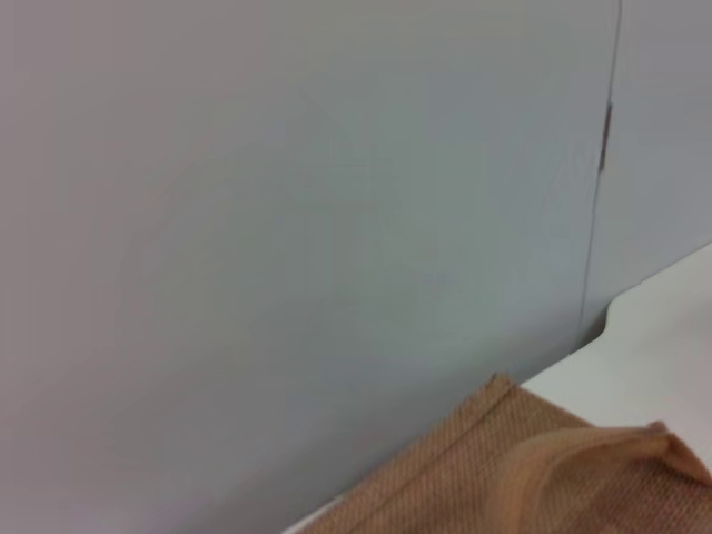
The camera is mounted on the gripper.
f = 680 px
the spot at x=178, y=332 depth from viewpoint: 0.310 metres
farthest of the spot at x=172, y=349 and the spot at x=513, y=177: the spot at x=513, y=177
the spot at x=437, y=145 z distance from camera: 0.361 metres
